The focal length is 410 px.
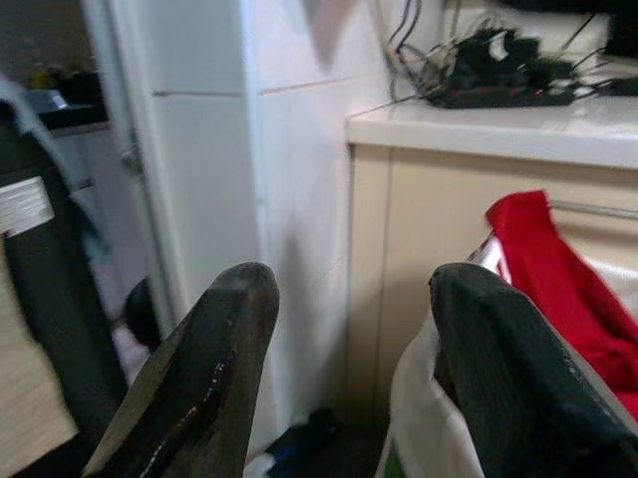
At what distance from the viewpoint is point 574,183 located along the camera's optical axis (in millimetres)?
472

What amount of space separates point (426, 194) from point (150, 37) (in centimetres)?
38.1

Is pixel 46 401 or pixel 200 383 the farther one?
pixel 46 401

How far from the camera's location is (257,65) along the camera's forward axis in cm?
36.2

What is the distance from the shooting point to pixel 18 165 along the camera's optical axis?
352 millimetres

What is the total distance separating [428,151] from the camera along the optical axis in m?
0.54

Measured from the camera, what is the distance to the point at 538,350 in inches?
2.42

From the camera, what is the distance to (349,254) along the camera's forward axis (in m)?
0.65

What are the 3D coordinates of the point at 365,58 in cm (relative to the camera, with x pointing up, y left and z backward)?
(27.0, -5.8, -57.2)

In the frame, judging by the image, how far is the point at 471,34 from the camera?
32.90 inches

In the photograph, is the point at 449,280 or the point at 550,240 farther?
the point at 550,240

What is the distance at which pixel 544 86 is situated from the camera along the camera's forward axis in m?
0.66

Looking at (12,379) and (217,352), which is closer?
(217,352)

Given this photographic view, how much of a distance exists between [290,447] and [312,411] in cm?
8.9

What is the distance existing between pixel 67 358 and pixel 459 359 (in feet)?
1.48

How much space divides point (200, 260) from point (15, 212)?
0.18 m

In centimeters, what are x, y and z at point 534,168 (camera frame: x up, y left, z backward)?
(9.4, -25.5, -48.5)

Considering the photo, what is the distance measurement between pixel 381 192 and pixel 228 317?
20.99 inches

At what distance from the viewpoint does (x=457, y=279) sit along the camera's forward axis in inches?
3.53

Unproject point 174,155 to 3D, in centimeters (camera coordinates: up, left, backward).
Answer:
(9.5, 15.9, -42.2)

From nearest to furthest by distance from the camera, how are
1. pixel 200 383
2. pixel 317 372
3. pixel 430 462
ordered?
pixel 200 383, pixel 430 462, pixel 317 372

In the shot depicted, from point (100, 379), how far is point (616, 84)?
3.352ft

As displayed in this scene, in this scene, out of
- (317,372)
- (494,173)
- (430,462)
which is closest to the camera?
(430,462)
